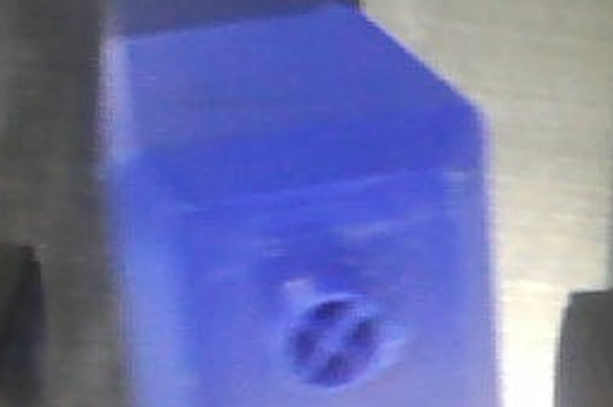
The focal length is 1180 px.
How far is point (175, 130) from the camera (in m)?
0.139
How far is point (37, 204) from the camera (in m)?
0.197
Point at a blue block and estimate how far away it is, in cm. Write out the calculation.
Location: (298, 183)
Edge pixels: (119, 271), (485, 222)
Apparent size = √((485 - 119)² + (271 - 222)²) = 369 px
True size ≈ 4.2 cm
Distance = focal length · true size / apparent size = 1180 · 4.2 / 369 = 13.4 cm
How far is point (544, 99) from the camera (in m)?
0.210
